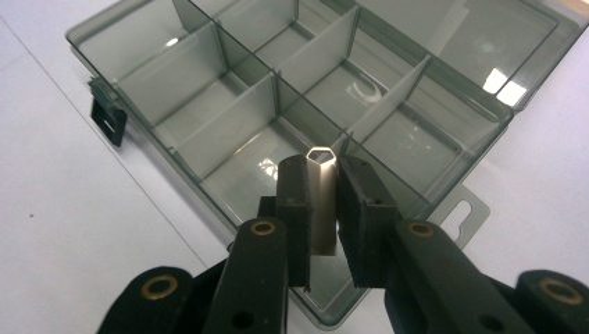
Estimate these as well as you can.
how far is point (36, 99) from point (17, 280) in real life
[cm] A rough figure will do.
11 centimeters

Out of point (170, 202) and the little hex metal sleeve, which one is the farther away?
Point (170, 202)

